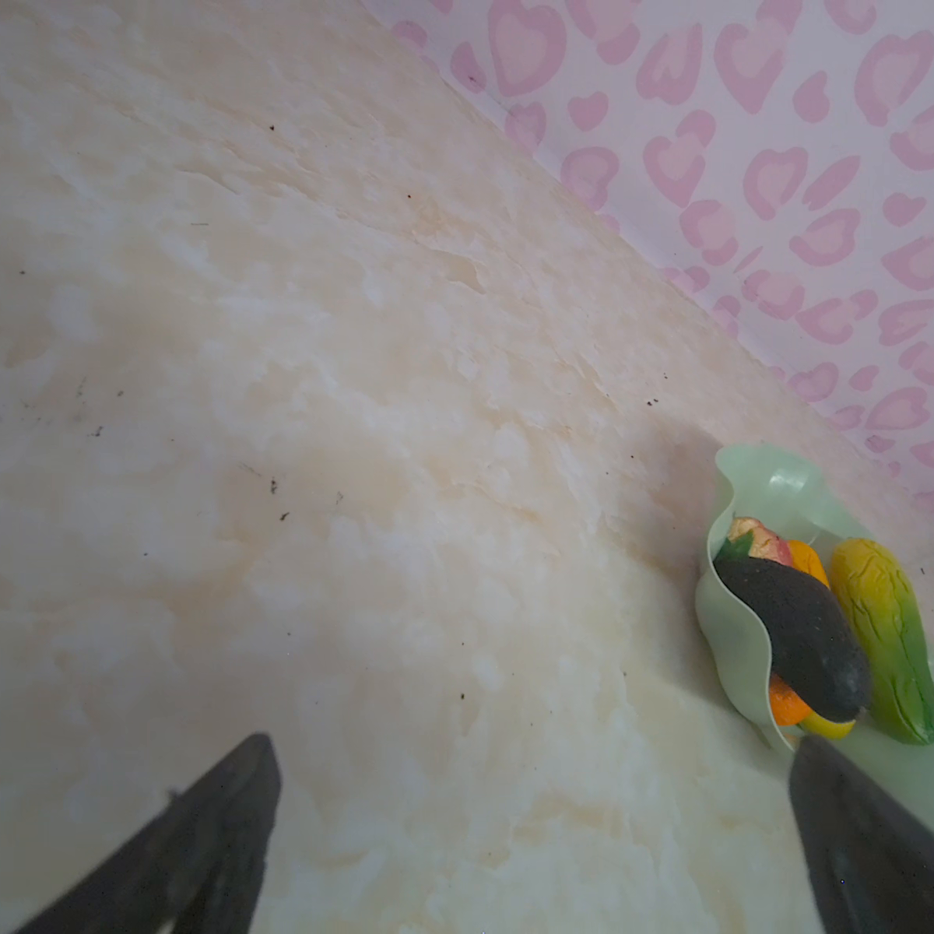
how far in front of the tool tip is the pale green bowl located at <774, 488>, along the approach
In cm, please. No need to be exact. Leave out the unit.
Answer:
27
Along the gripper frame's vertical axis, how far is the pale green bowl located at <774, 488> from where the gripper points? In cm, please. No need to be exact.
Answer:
down: 10
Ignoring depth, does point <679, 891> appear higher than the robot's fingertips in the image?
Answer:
No.
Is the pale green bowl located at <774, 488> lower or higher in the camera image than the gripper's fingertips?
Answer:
Higher.
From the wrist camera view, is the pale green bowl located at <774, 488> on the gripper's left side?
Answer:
No.
